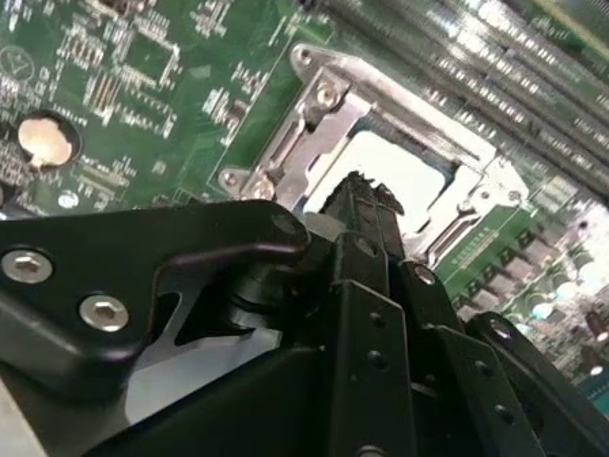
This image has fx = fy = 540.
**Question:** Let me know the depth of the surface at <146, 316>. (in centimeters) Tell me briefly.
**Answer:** 7.4 centimeters, roughly.

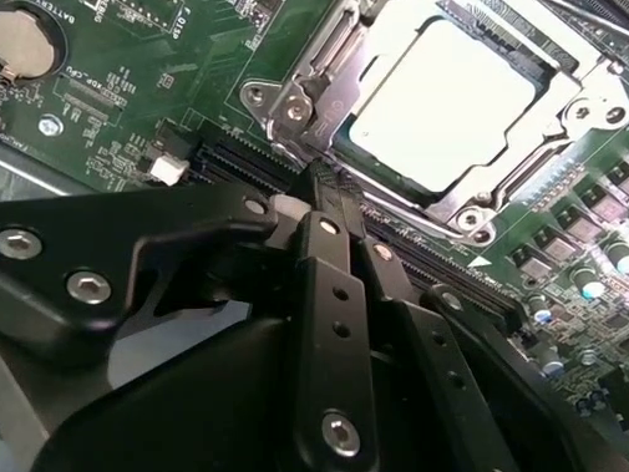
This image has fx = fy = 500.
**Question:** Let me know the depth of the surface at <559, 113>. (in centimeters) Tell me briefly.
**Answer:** 14.8 centimeters, roughly.

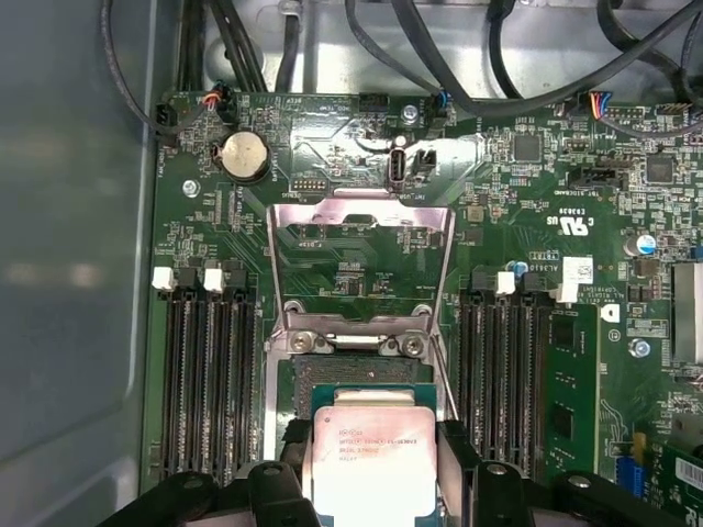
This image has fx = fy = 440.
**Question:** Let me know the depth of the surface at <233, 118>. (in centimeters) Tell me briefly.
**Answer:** 18.7 centimeters, roughly.

